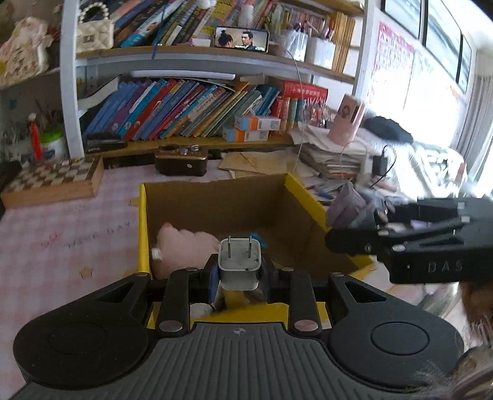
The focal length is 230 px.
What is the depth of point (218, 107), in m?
0.680
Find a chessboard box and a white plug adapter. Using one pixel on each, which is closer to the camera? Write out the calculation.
Chessboard box: pixel (51, 182), depth ≈ 40.3 cm
White plug adapter: pixel (240, 265), depth ≈ 12.3 cm
Compare the depths: 12.3 < 40.3
Answer: white plug adapter
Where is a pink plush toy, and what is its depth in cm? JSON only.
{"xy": [185, 245], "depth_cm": 28.0}
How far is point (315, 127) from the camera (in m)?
0.743
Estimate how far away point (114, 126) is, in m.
0.585
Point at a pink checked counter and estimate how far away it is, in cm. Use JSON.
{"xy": [61, 233], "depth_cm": 34.6}
